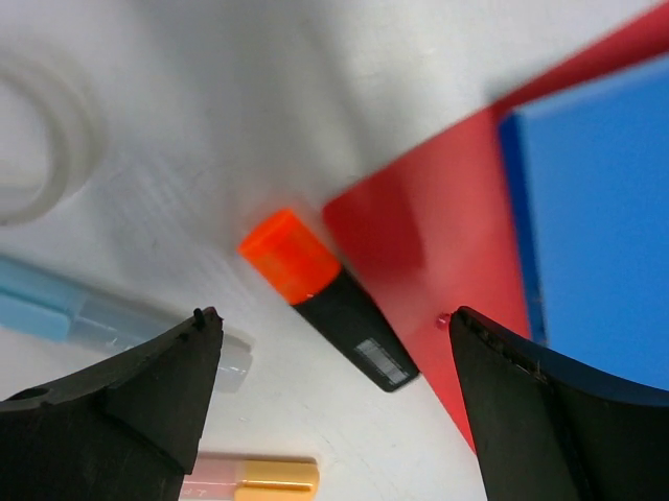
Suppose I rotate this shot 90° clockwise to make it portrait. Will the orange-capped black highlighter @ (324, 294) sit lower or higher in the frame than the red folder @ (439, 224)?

higher

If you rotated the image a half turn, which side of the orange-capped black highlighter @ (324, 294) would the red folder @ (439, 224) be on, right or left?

left

